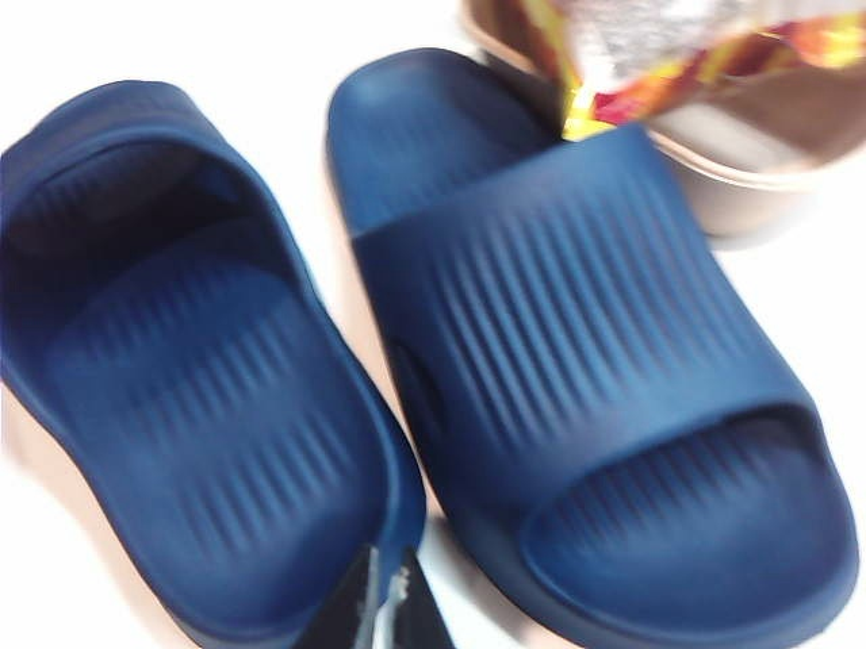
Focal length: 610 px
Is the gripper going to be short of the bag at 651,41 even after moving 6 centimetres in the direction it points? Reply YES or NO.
YES
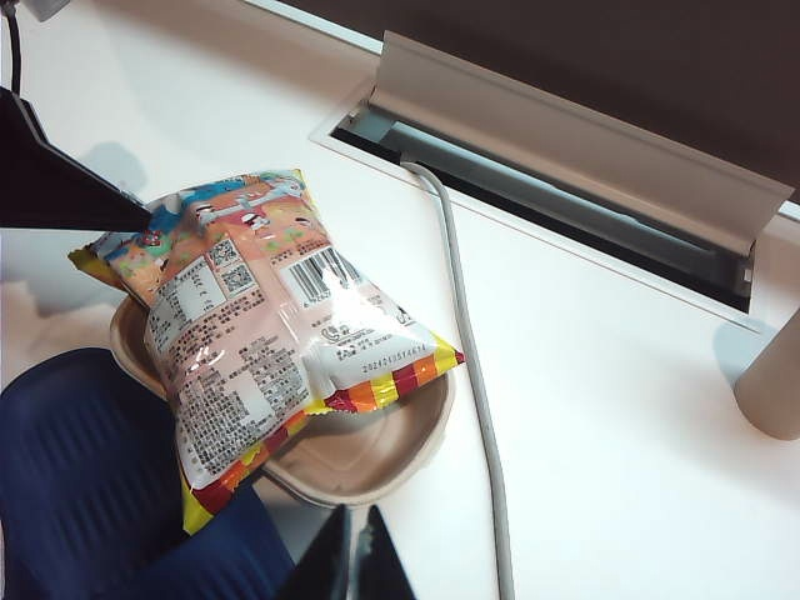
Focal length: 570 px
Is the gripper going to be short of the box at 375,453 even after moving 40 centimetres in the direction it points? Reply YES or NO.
NO
